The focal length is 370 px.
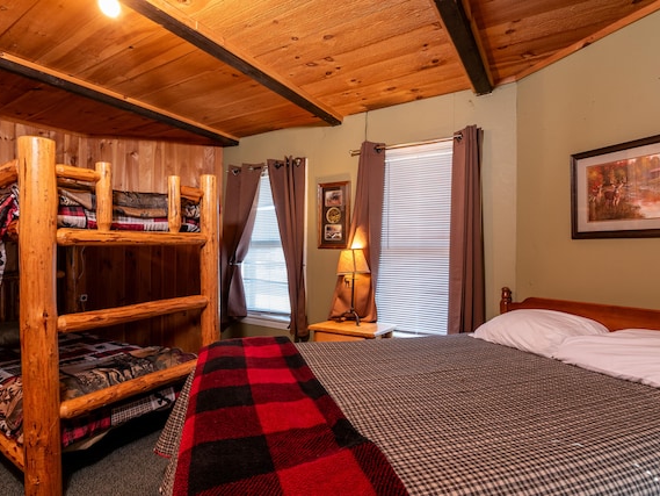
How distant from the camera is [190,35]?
1884 mm

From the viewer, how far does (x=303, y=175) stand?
3.45 metres

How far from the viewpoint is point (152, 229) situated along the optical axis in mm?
2041

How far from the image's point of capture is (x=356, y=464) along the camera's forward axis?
78 centimetres

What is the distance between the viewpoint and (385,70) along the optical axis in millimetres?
2458

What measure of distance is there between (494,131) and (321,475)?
2.60m

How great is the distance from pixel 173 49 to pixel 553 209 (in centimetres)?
251

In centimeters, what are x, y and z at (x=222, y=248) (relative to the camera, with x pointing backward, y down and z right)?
(-386, 0, -114)

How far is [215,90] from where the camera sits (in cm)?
270

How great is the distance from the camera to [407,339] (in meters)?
2.00

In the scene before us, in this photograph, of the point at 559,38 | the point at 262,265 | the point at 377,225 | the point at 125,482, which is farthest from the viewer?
the point at 262,265

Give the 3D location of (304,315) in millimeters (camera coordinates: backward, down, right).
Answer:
(-3368, 619, -237)

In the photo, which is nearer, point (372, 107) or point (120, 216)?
point (120, 216)

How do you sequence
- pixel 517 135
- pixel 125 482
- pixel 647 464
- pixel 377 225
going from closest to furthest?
pixel 647 464 < pixel 125 482 < pixel 517 135 < pixel 377 225

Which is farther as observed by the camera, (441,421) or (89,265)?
(89,265)

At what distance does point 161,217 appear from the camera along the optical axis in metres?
2.07

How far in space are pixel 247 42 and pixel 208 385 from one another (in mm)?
1843

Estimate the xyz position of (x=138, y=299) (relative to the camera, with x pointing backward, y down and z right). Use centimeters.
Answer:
(-367, 51, -193)

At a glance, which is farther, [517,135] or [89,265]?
[89,265]

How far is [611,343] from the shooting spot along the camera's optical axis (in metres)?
1.57

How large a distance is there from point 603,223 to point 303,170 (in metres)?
2.34

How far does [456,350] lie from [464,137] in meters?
1.59

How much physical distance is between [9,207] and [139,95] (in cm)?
146
